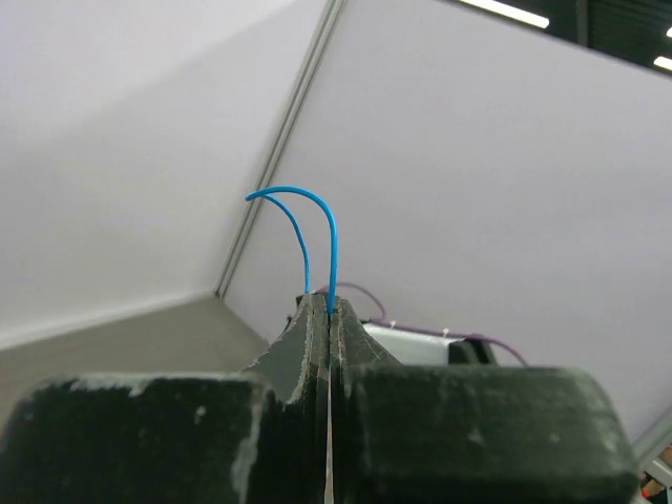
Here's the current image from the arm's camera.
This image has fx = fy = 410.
Point 188,156 — depth? Round it.
approx. 36 inches

is point 628,364 further away than 52 inches from cam
no

Please give distance of point 50,144 from point 188,156. Round it.
approx. 11 inches

In this picture, how far from the camera is point 568,281? Round it.
approx. 31 inches

Give an estimate of the distance between point 568,281 and point 628,364. Round it.
approx. 7 inches

Which has more distance from the camera: point 89,460 or point 50,144?
point 50,144

Estimate depth: point 58,373. Round it.
approx. 30 inches

Compute the depth of point 256,309 in camera coordinates. Round it.
approx. 48 inches

